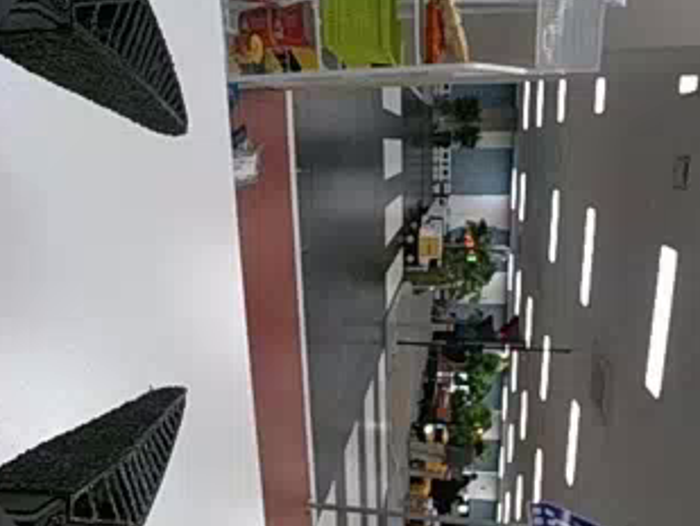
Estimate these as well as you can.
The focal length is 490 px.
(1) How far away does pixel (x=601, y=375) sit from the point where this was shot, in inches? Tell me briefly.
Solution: The depth of pixel (x=601, y=375) is 213.5 in.
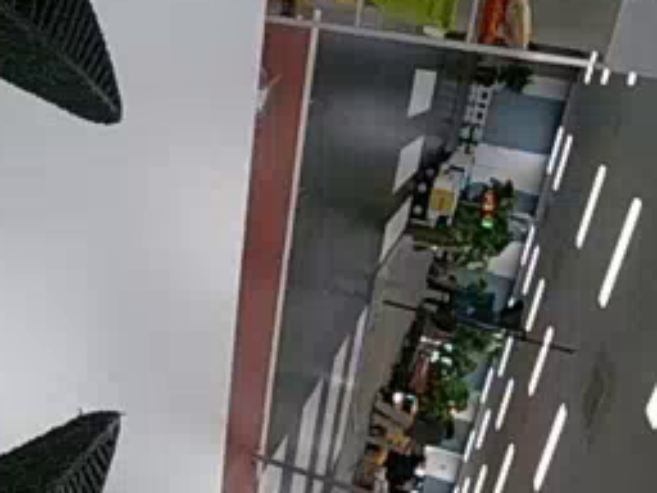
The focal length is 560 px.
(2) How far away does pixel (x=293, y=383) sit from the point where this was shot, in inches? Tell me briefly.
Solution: The depth of pixel (x=293, y=383) is 168.6 in.
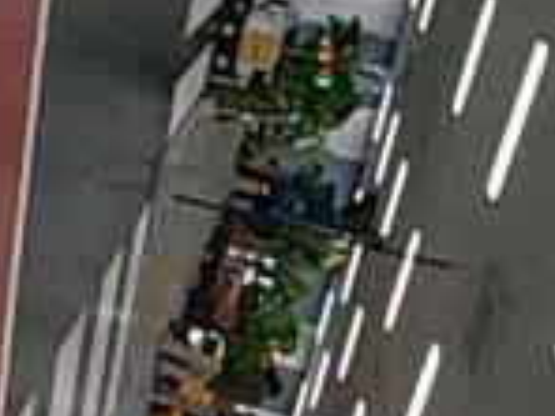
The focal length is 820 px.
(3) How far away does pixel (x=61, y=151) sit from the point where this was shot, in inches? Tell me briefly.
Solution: The depth of pixel (x=61, y=151) is 149.6 in.
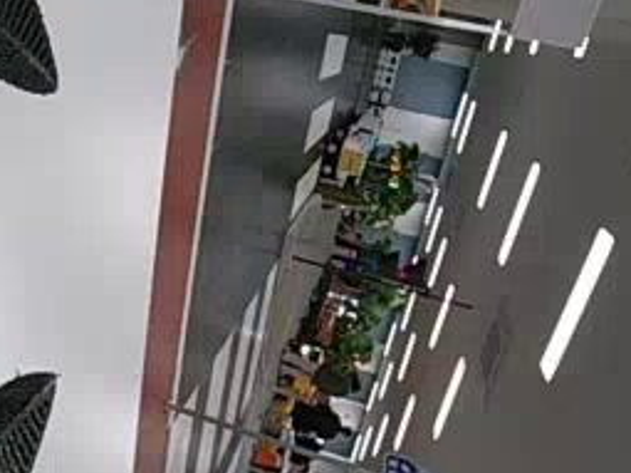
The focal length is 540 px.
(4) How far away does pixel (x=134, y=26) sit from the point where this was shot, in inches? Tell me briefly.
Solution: The depth of pixel (x=134, y=26) is 16.1 in.
